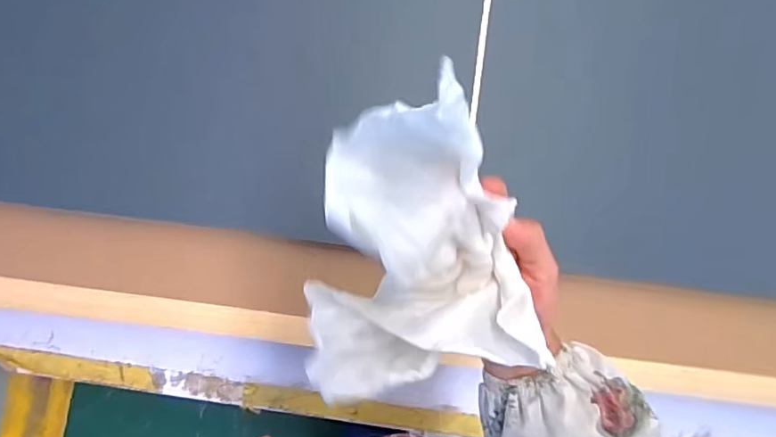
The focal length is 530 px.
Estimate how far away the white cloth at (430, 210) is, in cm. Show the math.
Edges: (443, 57), (441, 354)
True size ≈ 15.6 cm
Apparent size = √((443 − 441)² + (354 − 57)²) = 297 px
Depth = focal length × true size ÷ apparent size = 530 × 15.6 ÷ 297 = 27.8 cm
